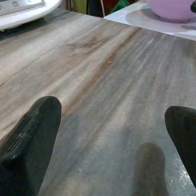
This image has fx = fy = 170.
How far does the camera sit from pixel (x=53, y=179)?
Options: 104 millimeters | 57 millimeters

104 millimeters

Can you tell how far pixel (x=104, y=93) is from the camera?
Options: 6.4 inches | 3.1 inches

6.4 inches

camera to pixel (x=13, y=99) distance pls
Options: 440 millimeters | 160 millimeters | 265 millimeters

160 millimeters

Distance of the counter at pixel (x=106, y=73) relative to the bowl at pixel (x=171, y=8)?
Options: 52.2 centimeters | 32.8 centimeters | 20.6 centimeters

20.6 centimeters

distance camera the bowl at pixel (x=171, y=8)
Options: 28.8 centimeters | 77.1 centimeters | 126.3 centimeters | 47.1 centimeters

28.8 centimeters

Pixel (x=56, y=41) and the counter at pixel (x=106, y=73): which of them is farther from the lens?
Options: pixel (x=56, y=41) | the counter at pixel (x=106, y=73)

pixel (x=56, y=41)

